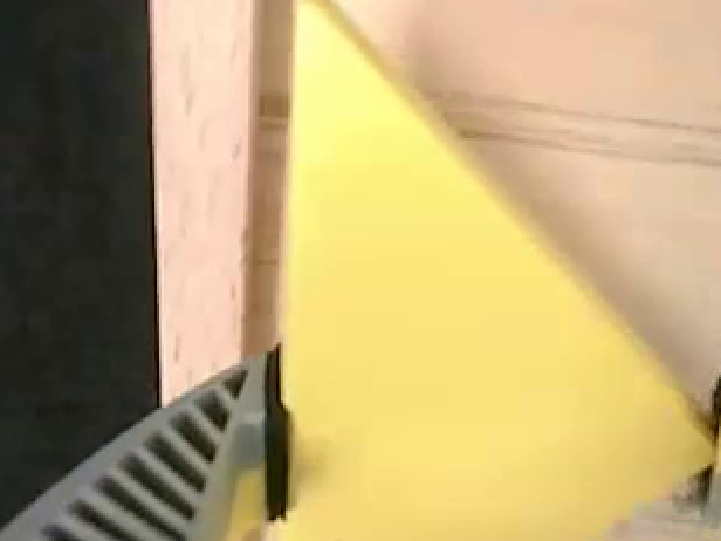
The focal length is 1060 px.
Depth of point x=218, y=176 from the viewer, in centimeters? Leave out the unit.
11.5

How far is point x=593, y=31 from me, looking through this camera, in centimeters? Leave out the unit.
10.9

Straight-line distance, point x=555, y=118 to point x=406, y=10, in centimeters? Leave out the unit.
2.0

